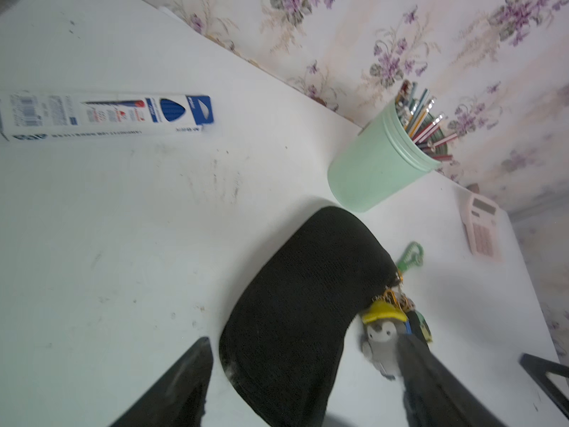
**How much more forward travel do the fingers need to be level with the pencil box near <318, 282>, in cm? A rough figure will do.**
17

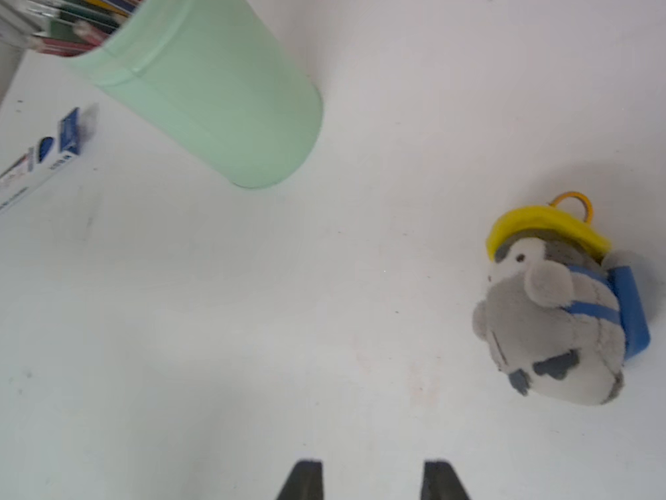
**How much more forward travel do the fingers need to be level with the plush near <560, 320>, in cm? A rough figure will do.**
9

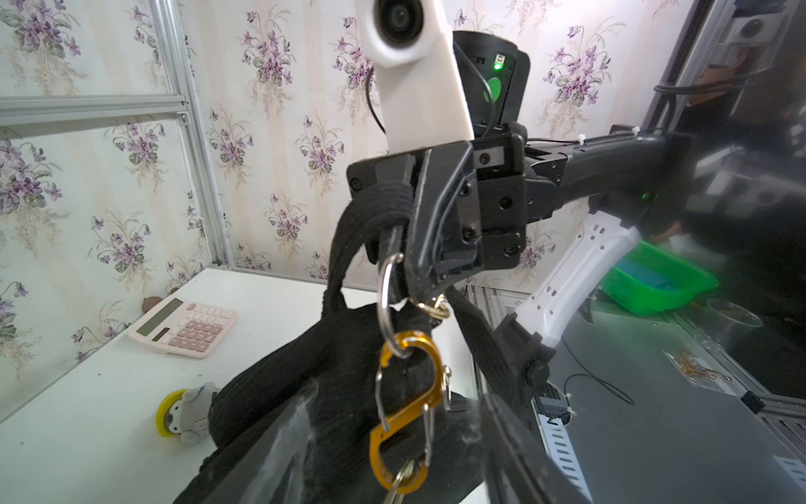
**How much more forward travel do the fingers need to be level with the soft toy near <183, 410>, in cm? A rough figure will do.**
19

